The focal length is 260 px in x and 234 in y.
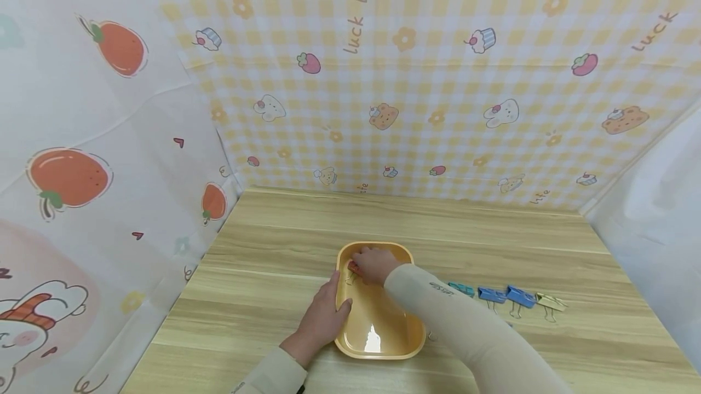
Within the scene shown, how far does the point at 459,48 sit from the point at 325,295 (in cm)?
54.8

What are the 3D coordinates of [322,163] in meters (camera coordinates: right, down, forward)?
(-0.086, -0.100, 0.698)

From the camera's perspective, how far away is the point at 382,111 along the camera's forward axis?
1.849 feet

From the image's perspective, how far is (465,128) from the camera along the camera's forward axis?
58.1 centimetres

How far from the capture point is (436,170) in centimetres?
67.8

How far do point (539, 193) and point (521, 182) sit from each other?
0.083 metres

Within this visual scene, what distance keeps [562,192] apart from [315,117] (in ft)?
2.307

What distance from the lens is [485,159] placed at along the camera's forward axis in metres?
0.644

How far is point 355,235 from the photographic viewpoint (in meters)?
0.659

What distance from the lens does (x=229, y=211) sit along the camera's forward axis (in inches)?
28.01

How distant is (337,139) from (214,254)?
0.426m

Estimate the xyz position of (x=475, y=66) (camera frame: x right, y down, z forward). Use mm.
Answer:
(226, -270, 478)

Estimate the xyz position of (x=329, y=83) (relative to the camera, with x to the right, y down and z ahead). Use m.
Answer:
(-0.052, -0.257, 0.523)

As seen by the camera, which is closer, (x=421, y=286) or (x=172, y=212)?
(x=421, y=286)

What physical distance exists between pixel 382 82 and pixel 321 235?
1.366 ft

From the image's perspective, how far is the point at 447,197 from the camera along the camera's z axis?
761 millimetres

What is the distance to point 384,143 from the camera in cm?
62.8

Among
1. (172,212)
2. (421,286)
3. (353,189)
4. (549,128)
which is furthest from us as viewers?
(353,189)

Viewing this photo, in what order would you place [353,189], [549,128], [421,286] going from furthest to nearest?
[353,189], [549,128], [421,286]

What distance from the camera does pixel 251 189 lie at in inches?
30.50

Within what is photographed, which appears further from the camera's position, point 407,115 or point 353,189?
point 353,189

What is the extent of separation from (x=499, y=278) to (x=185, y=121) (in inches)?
30.76
